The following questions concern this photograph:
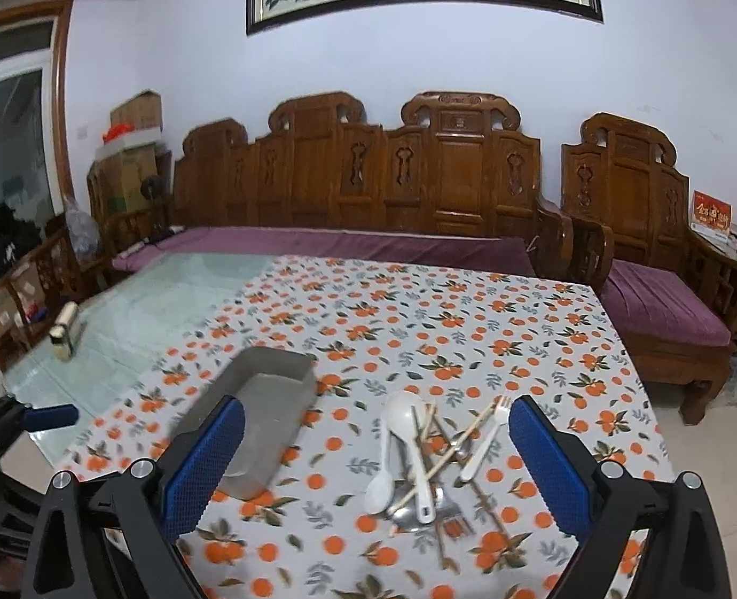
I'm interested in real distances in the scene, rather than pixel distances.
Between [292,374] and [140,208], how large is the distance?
1916 mm

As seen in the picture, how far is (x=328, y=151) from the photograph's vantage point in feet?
4.78

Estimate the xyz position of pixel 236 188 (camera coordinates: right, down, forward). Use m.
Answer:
(-0.740, -0.624, 1.667)

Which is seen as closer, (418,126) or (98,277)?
(418,126)

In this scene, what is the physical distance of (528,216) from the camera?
1.24m

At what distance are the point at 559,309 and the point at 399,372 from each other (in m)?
0.39

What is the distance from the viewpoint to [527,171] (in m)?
1.20

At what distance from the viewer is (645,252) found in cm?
107.5

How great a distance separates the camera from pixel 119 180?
4.944 feet

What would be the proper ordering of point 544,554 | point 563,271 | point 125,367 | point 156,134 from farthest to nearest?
point 156,134
point 563,271
point 125,367
point 544,554

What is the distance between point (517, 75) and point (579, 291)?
3.433 feet

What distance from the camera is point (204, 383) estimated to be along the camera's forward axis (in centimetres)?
46.7

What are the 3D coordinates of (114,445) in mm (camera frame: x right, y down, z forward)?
(-373, 208, 336)

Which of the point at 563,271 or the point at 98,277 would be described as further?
the point at 98,277

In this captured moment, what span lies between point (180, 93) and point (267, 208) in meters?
1.14

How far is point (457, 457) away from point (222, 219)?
181.1 centimetres

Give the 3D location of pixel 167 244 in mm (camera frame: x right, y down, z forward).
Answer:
(-1099, -304, 1542)

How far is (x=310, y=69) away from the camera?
1.34 metres

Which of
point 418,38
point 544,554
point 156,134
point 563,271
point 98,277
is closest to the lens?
point 544,554

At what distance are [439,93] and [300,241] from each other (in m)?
0.90

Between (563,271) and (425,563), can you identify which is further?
(563,271)

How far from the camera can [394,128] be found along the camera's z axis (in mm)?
1365

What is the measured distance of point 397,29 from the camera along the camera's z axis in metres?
1.14
